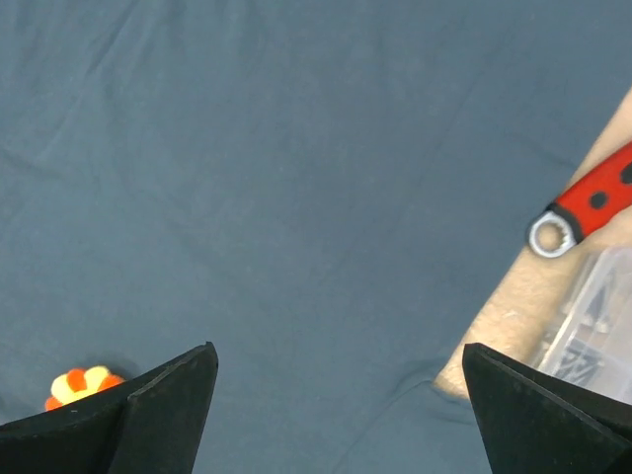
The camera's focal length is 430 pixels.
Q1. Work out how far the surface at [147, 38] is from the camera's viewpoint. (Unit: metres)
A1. ~0.323 metres.

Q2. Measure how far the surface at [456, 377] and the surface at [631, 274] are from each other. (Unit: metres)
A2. ~0.136 metres.

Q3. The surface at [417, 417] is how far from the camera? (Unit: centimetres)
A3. ~30.4 centimetres.

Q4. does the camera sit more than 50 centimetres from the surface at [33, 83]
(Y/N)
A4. N.

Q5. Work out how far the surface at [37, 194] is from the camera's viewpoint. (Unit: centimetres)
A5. ~32.8 centimetres.

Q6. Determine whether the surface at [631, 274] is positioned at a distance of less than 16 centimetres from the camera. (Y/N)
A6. N.

